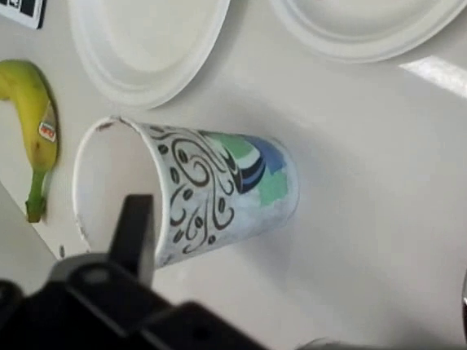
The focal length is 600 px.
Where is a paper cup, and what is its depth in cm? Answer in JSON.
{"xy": [218, 176], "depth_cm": 31.4}
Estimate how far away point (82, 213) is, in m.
0.345
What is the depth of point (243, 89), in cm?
40.0
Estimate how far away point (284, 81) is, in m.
0.373
